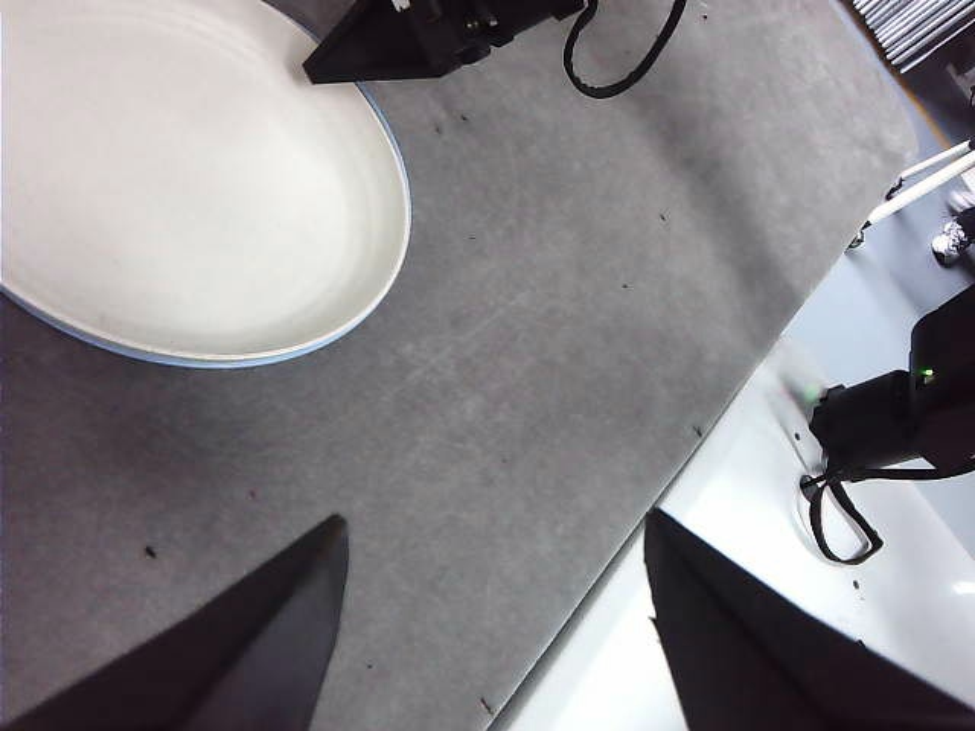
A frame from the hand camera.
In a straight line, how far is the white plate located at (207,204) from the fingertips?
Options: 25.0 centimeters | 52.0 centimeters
25.0 centimeters

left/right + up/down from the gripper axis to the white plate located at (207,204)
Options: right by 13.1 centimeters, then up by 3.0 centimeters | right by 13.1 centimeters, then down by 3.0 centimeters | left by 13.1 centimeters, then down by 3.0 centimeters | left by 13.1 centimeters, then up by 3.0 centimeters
left by 13.1 centimeters, then up by 3.0 centimeters

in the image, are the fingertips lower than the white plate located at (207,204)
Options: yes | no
yes

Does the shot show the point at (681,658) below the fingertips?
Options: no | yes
yes

